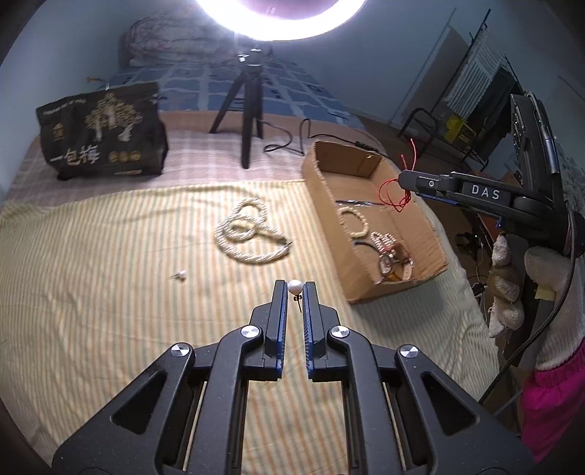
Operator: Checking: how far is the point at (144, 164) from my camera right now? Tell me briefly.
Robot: About 275 mm.
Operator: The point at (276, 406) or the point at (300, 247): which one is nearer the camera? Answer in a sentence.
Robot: The point at (276, 406) is closest.
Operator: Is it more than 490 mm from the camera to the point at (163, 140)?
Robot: no
